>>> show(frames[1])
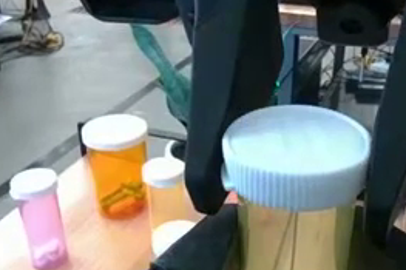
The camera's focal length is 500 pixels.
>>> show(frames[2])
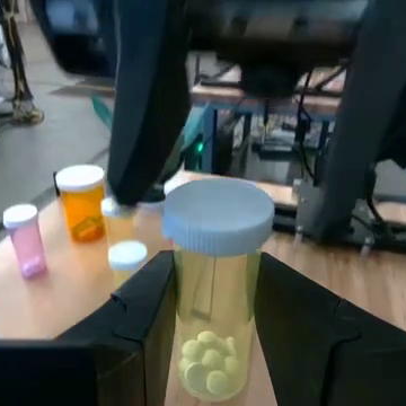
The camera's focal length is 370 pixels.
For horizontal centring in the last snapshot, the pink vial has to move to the right.
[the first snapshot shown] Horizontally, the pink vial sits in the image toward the left.
